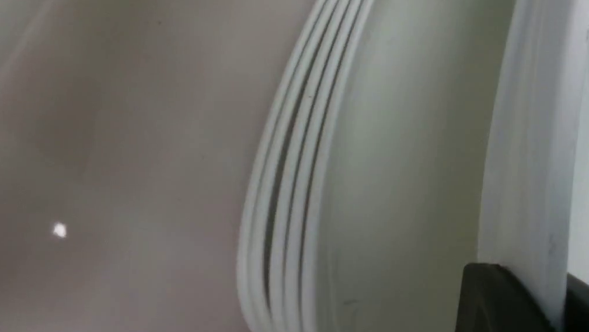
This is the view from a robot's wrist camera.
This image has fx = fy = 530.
> What's the distance to pixel (263, 40) from the camera position? Use centimetres.
20.0
> What distance is pixel (230, 44) from the camera at? Use centimetres.
19.2
> Estimate how far pixel (110, 25) lies from pixel (102, 235) in the physical scene. Use centimetres.
6.5
> Depth check: is pixel (237, 152) in front of pixel (71, 297) from the camera's point of view? (yes/no)
No.
> What's the camera's distance to pixel (132, 248)? Use centimetres.
16.7
> Checking: how far is pixel (263, 40) from pixel (71, 297)? Use centimetres.
11.0
> What's the length of the vector from pixel (237, 152) to pixel (132, 248)? Use centimetres.
4.9
> I want to know how far pixel (110, 25) is from the camera. Use centimetres.
16.6
